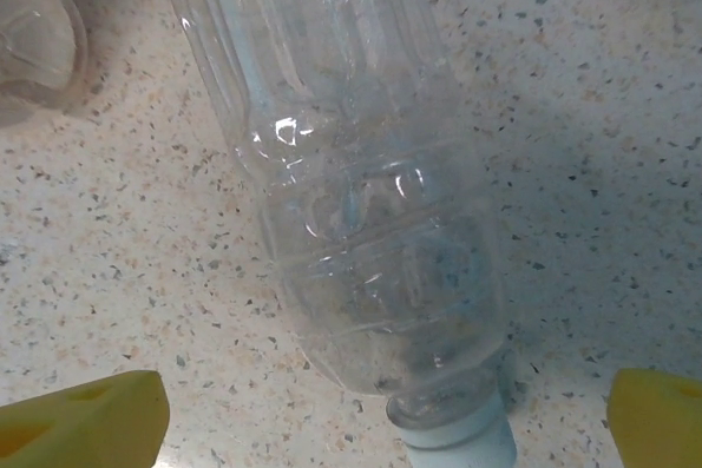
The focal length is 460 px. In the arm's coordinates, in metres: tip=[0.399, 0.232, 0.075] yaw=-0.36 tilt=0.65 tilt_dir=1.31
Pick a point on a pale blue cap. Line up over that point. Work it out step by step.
Pale blue cap: at (461, 450)
Spot straight below the gripper: (391, 380)
Gap right in the picture ~ 0.017 m
Gap up in the picture ~ -0.018 m
Picture right, in the arm's axes = (cos(yaw), sin(yaw)) = (cos(-0.36), sin(-0.36)) = (0.936, -0.352)
Picture up, in the arm's axes = (-sin(yaw), cos(yaw)) = (0.352, 0.936)
Move = gap right * picture right + gap up * picture up = 0.017 * (0.936, -0.352) + (-0.018) * (0.352, 0.936) = (0.010, -0.023) m
Goal = tip + move = (0.399, 0.232) + (0.010, -0.023) = (0.409, 0.209) m
Length of the move = sqrt(0.010**2 + (-0.023)**2) = 0.025 m
Already lined up (within 0.02 m)? 0.025 >= 0.02, so no
